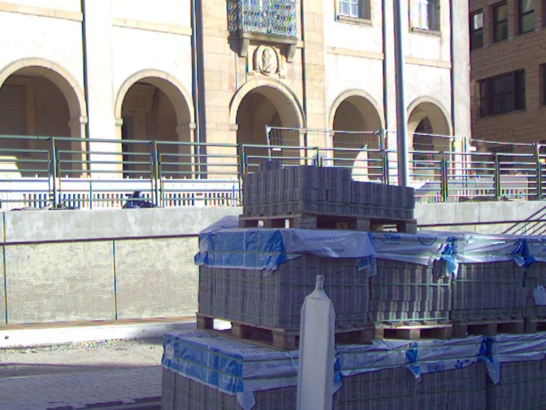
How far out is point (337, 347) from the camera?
4.63m

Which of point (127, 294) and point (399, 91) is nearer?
point (399, 91)

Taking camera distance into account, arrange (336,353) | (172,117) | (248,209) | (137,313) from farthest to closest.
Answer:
(172,117) → (137,313) → (248,209) → (336,353)

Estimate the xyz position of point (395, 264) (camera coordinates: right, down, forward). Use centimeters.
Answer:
(92, 44, 515)

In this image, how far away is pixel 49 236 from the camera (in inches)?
416

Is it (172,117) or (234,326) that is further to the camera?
(172,117)

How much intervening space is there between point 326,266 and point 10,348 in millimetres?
6369

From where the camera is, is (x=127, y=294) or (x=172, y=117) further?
(x=172, y=117)

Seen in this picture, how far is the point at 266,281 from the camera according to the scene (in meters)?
4.42

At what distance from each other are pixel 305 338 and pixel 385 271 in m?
1.30

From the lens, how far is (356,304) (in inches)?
188

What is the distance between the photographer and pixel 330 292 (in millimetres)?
4626

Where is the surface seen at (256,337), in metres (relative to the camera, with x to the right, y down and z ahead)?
(-0.13, 0.92, 4.63)

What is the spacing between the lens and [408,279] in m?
5.26

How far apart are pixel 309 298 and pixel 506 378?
2525 mm

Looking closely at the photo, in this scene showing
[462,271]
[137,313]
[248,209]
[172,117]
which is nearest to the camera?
[248,209]

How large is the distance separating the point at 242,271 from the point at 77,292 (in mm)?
7050

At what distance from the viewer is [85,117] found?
16182mm

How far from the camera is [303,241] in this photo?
449 cm

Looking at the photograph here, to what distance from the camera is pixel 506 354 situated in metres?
5.66

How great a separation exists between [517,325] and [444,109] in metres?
19.7

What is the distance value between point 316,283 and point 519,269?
2.21 m

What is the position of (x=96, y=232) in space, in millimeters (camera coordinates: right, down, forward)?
(-3115, 459, 11031)
